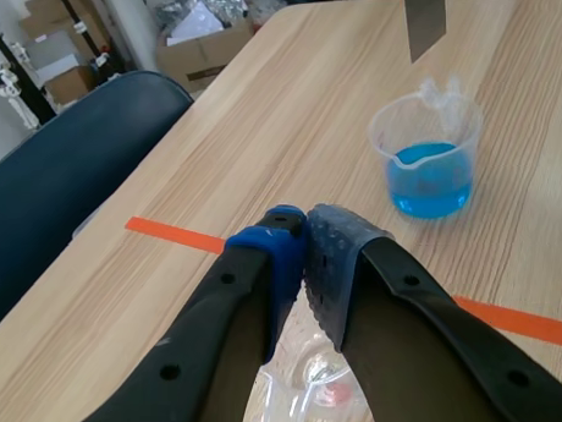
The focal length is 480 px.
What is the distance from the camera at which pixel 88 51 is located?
2.27m

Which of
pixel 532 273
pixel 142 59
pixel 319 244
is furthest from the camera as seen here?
pixel 142 59

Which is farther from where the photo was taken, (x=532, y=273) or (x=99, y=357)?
(x=99, y=357)

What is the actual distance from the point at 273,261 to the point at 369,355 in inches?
1.13

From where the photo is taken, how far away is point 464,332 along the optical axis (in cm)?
7.4

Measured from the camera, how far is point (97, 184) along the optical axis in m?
0.70

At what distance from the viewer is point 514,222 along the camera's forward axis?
429 mm

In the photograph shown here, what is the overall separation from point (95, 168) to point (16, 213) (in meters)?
0.13

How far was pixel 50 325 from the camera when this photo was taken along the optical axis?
0.50 meters

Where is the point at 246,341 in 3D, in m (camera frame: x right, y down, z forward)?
(-0.007, 0.025, 0.089)

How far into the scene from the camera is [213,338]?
0.07 meters

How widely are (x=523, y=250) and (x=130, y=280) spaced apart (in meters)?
0.39

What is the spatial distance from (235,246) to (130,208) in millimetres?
531

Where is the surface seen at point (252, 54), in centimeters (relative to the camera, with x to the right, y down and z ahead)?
(-4.8, -25.9, 80.9)

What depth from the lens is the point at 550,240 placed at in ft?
1.33

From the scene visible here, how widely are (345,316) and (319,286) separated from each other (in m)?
0.02

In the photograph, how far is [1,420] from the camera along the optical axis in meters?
0.43

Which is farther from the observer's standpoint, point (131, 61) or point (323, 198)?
point (131, 61)

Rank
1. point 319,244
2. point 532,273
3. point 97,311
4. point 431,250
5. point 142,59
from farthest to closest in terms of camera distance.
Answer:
point 142,59 → point 97,311 → point 431,250 → point 532,273 → point 319,244

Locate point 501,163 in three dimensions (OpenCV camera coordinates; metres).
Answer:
(0.216, -0.046, 0.481)

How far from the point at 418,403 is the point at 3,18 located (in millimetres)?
2586

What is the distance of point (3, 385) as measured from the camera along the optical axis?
18.15 inches
